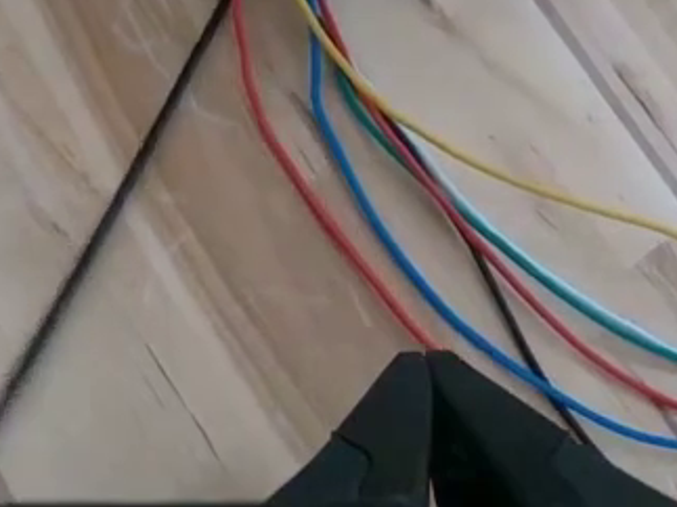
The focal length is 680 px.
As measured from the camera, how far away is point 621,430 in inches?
7.18

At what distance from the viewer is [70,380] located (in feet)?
0.444

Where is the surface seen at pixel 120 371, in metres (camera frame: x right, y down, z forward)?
(-0.044, 0.024, 0.140)

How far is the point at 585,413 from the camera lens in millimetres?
180

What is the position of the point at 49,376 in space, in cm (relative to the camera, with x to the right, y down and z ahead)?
(-5.6, 2.4, 13.4)

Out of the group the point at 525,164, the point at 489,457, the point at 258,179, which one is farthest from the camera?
the point at 525,164

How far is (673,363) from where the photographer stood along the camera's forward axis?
0.660 feet

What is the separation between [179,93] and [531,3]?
0.148 m

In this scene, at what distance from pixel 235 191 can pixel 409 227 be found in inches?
1.90

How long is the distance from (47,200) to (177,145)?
0.033 meters

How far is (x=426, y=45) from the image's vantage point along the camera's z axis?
22.0 centimetres

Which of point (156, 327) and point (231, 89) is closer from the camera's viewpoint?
point (156, 327)

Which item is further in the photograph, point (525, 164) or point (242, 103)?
point (525, 164)

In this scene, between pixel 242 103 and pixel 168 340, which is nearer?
pixel 168 340

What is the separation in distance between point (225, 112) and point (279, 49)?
3.0 cm

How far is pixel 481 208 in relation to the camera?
0.198 meters

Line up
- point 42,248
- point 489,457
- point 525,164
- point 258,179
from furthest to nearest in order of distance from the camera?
point 525,164, point 258,179, point 42,248, point 489,457

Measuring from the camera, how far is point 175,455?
136 mm

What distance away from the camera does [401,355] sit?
10.4 centimetres

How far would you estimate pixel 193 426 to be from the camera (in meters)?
0.140

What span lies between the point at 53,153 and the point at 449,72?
124 mm

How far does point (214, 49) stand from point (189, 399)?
0.312ft

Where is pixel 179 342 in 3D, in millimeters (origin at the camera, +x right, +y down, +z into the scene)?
(-34, 19, 147)
